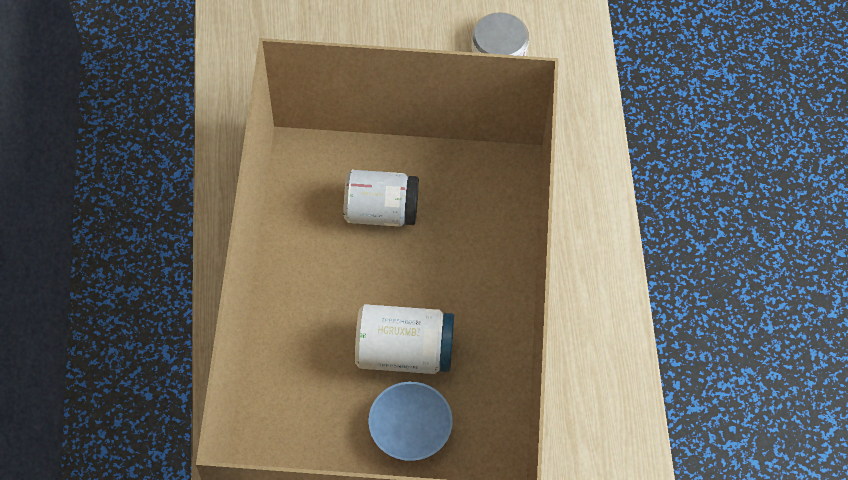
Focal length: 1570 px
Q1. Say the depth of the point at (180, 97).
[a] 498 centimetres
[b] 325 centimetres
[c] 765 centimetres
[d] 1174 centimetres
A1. b

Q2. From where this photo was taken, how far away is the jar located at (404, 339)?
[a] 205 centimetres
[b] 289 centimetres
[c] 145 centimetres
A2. a

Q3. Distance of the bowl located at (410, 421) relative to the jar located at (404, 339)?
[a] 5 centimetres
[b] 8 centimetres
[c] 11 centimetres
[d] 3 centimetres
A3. c

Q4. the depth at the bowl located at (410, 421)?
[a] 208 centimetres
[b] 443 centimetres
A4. a

